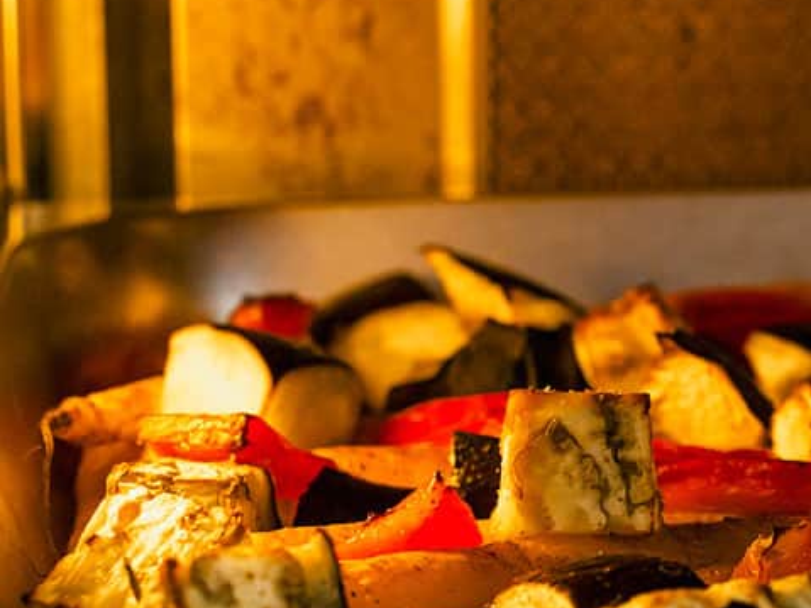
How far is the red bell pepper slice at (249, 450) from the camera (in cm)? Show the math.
Opposite edges: (151, 417), (320, 477)
Real span ≈ 3.3 cm
Span in pixels = √((320 - 151)² + (477 - 417)²) = 179 px
Focal length ≈ 4120 px
Depth = focal length · real span / span in pixels = 4120 · 3.3 / 179 = 76.0 cm
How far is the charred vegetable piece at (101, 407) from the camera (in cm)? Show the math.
Opposite edges: (40, 429), (161, 397)
Real span ≈ 2.4 cm
Span in pixels = √((161 - 40)² + (429 - 397)²) = 125 px
Depth = focal length · real span / span in pixels = 4120 · 2.4 / 125 = 79.1 cm
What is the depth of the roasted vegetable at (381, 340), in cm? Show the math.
Opposite edges: (336, 359), (433, 285)
Real span ≈ 2.5 cm
Span in pixels = √((433 - 336)² + (359 - 285)²) = 122 px
Depth = focal length · real span / span in pixels = 4120 · 2.5 / 122 = 84.4 cm
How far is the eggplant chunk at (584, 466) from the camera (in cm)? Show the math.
Opposite edges: (486, 527), (661, 526)
Real span ≈ 3.1 cm
Span in pixels = √((661 - 486)² + (527 - 526)²) = 175 px
Depth = focal length · real span / span in pixels = 4120 · 3.1 / 175 = 73.0 cm
